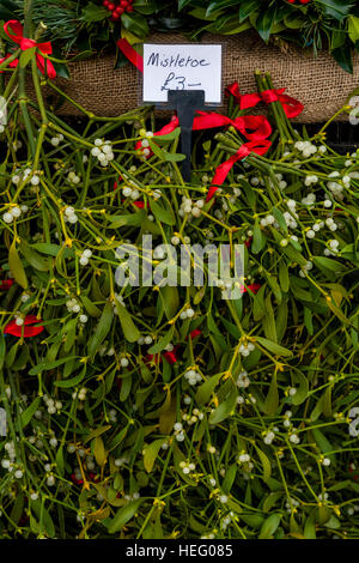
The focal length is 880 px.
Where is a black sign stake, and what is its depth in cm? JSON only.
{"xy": [186, 120], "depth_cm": 111.9}
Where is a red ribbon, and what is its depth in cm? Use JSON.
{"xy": [219, 120], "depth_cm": 115.2}
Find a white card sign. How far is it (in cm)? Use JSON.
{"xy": [181, 71], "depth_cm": 113.7}
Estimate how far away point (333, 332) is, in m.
1.13
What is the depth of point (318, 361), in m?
1.14
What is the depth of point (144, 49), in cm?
113.4
